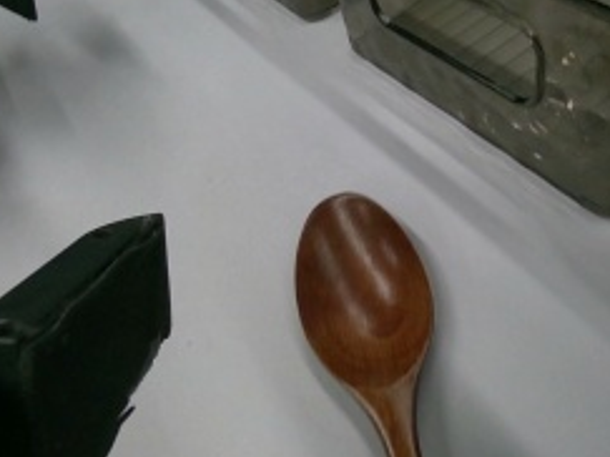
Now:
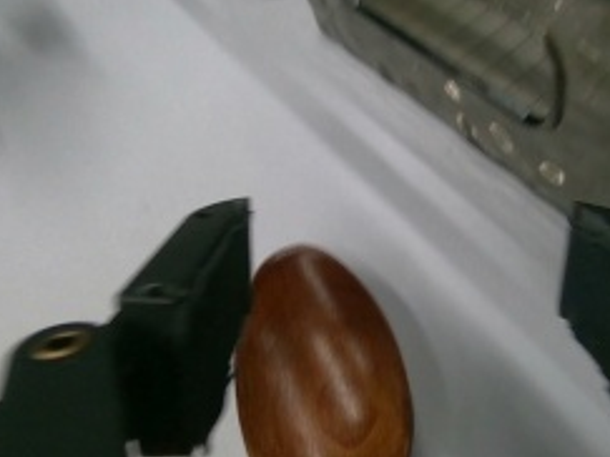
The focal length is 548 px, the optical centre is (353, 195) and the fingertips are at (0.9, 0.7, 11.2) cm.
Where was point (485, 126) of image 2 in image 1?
[485, 113]
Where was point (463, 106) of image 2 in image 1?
[467, 98]
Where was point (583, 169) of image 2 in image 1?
[557, 140]
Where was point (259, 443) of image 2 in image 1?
[315, 333]
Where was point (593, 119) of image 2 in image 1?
[562, 97]
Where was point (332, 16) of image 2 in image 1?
[365, 35]
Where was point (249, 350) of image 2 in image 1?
[305, 267]
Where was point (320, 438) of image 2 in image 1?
[363, 327]
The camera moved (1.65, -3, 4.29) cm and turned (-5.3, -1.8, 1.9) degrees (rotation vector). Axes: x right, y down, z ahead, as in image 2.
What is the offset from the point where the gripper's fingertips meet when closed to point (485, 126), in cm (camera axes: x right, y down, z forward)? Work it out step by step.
Same point in image 1: (485, 113)
Lens distortion: small
Corrected for the turn = (485, 113) rotated by (5.3, 1.8, -1.9) degrees = (502, 55)
Shift in y = 55 - 126 = -71 px
Pixels from centre = 55 - 195 = -140 px
Depth = (focal length · move down - pixels from centre · move ahead) / shift = (548 · (-3) - (-140) · 4.29) / (-71) = (-1644 - (-600.6)) / (-71) = -1043.4 / (-71) = 14.7 cm
Right of the camera = (x - centre x) · depth / focal length = (485 - 353) · 14.7 / 548 = 3.5 cm
Down from the camera = (y - centre y) · depth / focal length = (126 - 195) · 14.7 / 548 = -1.9 cm
Offset = (right, down, depth) - fingertips = (3.5, -1.9, 14.7) - (0.9, 0.7, 11.2) = (2.6, -2.6, 3.5) cm
Is that point where the fingertips would close? no
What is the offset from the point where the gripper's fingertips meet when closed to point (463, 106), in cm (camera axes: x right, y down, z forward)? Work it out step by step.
Same point in image 1: (467, 98)
Lens distortion: small
Corrected for the turn = (467, 98) rotated by (5.3, 1.8, -1.9) degrees = (484, 40)
Shift in y = 40 - 106 = -66 px
Pixels from centre = 40 - 195 = -155 px
Depth = (focal length · move down - pixels from centre · move ahead) / shift = (548 · (-3) - (-155) · 4.29) / (-66) = (-1644 - (-664.95)) / (-66) = -979.05 / (-66) = 14.8 cm
Right of the camera = (x - centre x) · depth / focal length = (463 - 353) · 14.8 / 548 = 3.0 cm
Down from the camera = (y - centre y) · depth / focal length = (106 - 195) · 14.8 / 548 = -2.4 cm
Offset = (right, down, depth) - fingertips = (3.0, -2.4, 14.8) - (0.9, 0.7, 11.2) = (2.1, -3.1, 3.6) cm
Is that point where the fingertips would close? no
